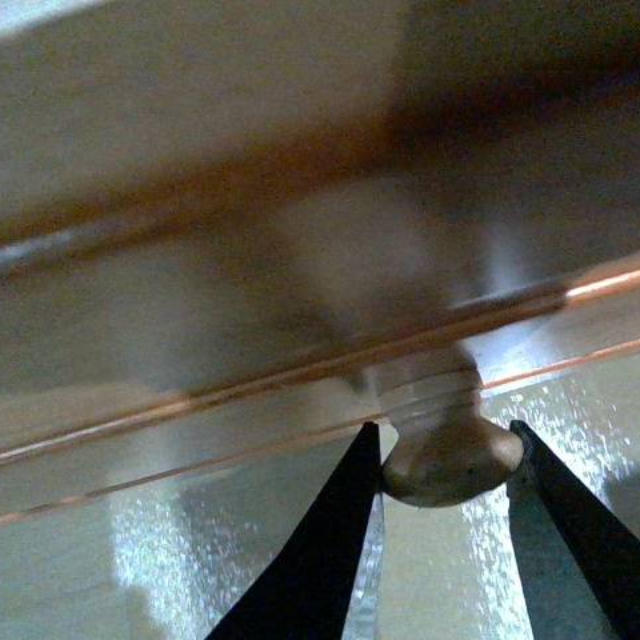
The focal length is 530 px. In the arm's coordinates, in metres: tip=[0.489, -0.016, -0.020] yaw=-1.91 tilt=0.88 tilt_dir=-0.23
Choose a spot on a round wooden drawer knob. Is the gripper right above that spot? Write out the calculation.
Round wooden drawer knob: at (450, 463)
Spot straight below the gripper: (439, 439)
Error right in the picture ≈ 0.001 m
Error up in the picture ≈ -0.007 m
Picture right, in the arm's axes = (cos(yaw), sin(yaw)) = (cos(-1.91), sin(-1.91)) = (-0.333, -0.943)
Picture up, in the arm's axes = (-sin(yaw), cos(yaw)) = (0.943, -0.333)
Move = error right × picture right + error up × picture up = 0.001 × (-0.333, -0.943) + (-0.007) × (0.943, -0.333) = (-0.007, 0.001) m
Goal = tip + move = (0.489, -0.016) + (-0.007, 0.001) = (0.482, -0.015) m
Length of the move = √((-0.007)² + 0.001²) = 0.007 m
Lined up (within 0.02 m)? 0.007 < 0.02, so yes
